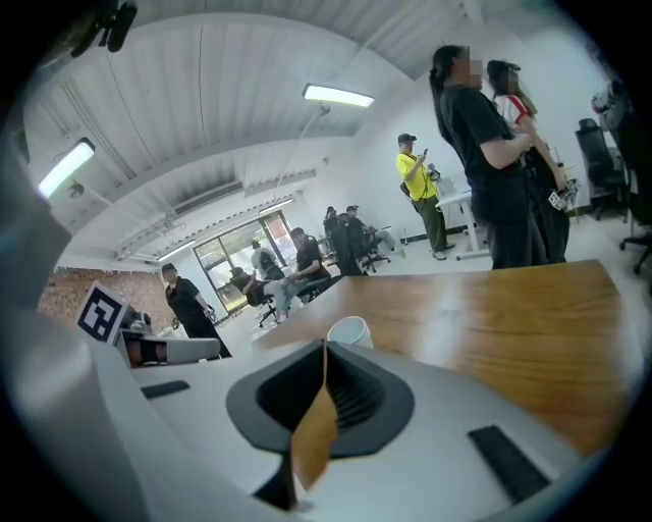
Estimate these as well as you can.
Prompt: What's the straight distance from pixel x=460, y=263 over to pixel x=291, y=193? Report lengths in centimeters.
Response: Looks like 513.6 cm.

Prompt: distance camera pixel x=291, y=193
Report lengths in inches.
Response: 199.8 in from the camera.

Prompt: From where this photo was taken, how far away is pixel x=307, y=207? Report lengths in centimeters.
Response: The depth is 534.3 cm.

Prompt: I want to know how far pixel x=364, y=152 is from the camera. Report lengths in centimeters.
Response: The camera is 295.2 cm from pixel x=364, y=152.

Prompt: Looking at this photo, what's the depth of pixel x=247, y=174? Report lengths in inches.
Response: That's 113.1 in.

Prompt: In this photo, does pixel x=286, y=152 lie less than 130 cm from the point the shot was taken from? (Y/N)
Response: N

